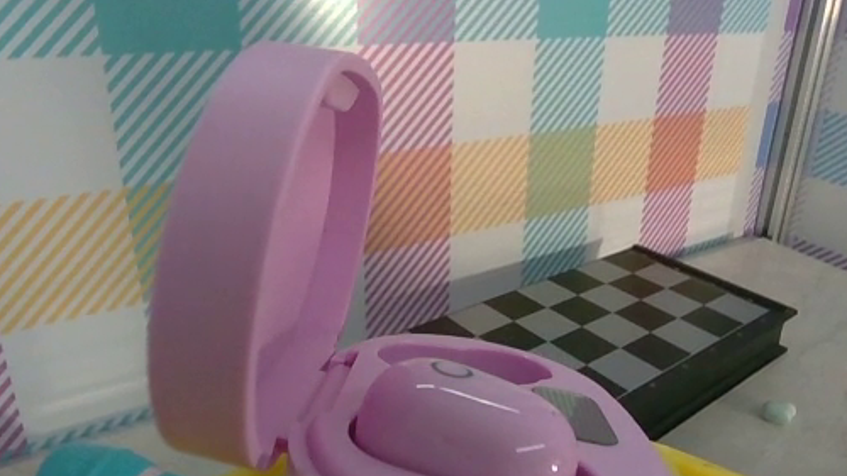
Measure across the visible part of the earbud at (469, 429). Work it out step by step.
Physical size ~ 2.1 cm
Edge pixels: (366, 392), (576, 468)
Size in pixels = sqrt((576 - 366)**2 + (468 - 392)**2) = 223 px
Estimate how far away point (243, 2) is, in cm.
45.3
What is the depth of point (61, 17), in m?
0.40
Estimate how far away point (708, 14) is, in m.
0.72
